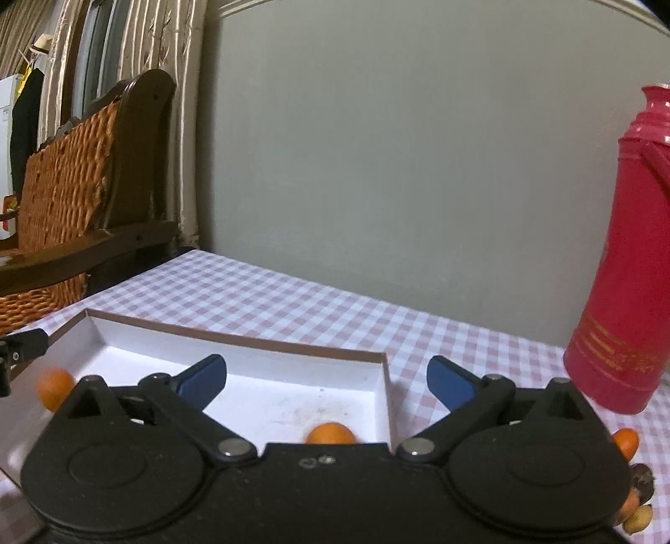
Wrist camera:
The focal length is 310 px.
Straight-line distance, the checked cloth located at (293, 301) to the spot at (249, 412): 0.21 m.
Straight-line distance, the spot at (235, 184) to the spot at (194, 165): 0.11 m.
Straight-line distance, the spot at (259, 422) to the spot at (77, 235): 0.61 m.
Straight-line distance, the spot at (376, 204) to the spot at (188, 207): 0.40 m.
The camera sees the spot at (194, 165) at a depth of 0.58 m.
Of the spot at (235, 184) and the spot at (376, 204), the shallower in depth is the spot at (376, 204).
